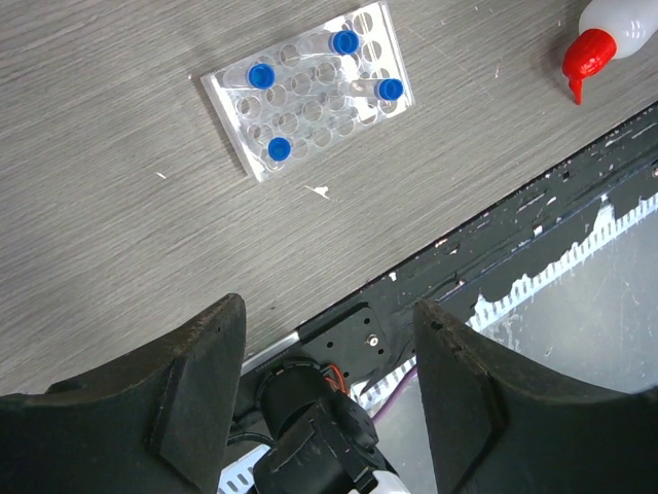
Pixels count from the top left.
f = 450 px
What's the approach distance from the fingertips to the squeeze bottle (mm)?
About 300 mm

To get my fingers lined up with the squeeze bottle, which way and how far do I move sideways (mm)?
Right 243 mm

